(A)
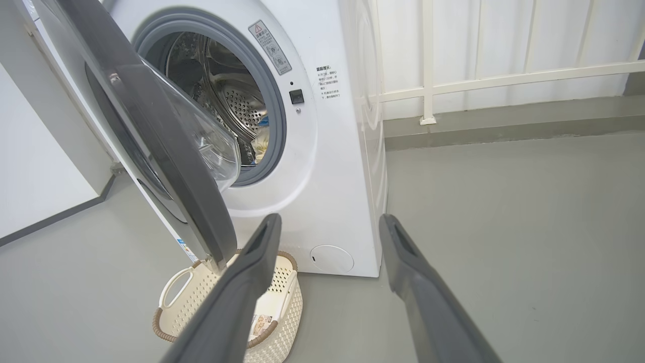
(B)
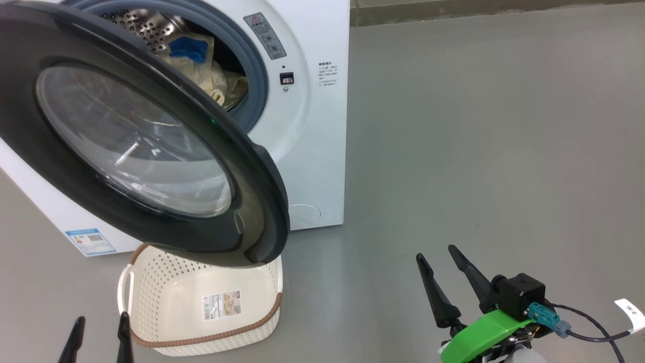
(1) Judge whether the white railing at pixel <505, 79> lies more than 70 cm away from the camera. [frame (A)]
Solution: yep
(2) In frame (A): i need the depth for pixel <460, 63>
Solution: 103.8 cm
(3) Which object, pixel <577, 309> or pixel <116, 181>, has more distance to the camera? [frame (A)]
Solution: pixel <116, 181>
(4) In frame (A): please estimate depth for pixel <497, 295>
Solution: 50.7 cm
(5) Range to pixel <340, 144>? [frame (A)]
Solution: 41.5 cm
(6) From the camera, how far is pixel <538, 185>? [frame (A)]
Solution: 77.5 cm
